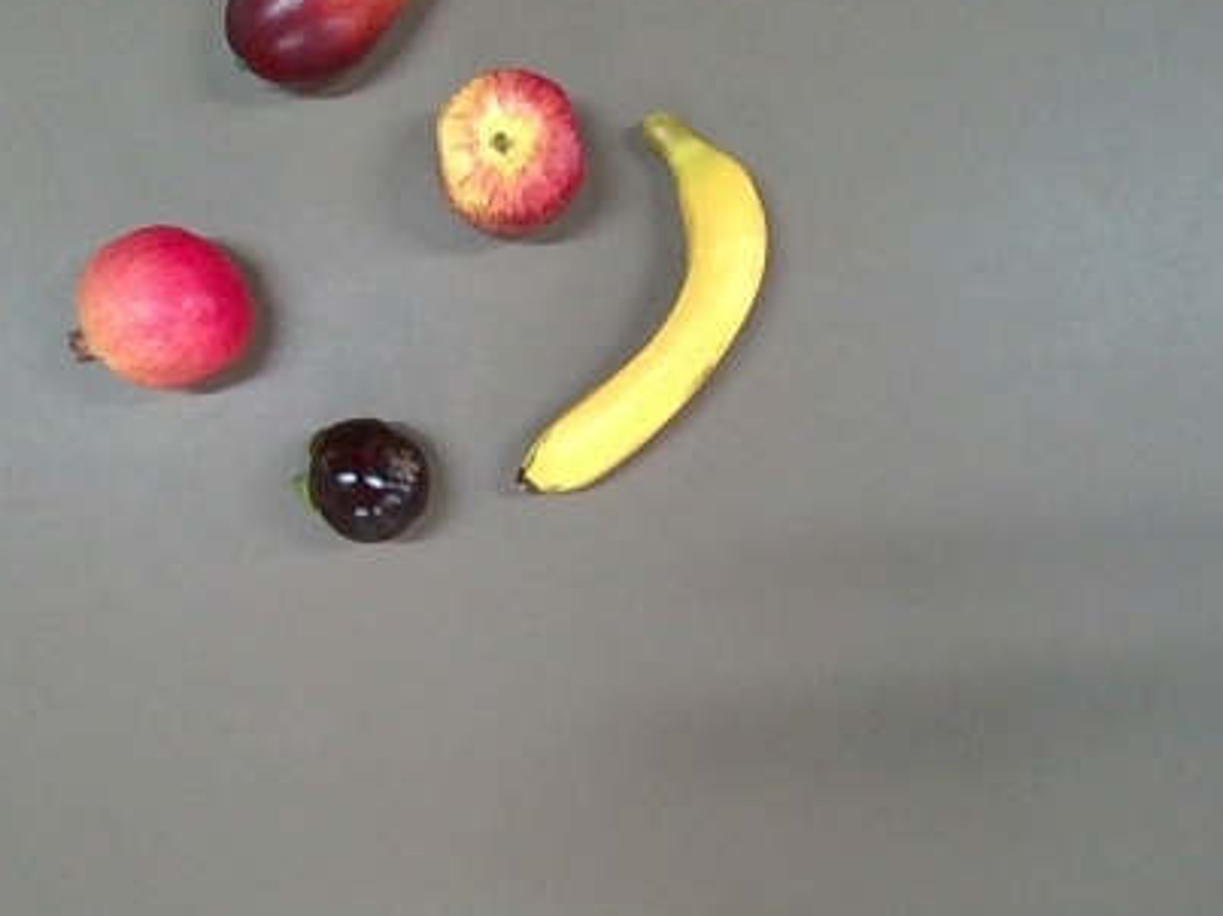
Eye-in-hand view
grip width for the apple near (x=505, y=131) = 7 centimetres
the apple near (x=505, y=131) depth value = 52 centimetres
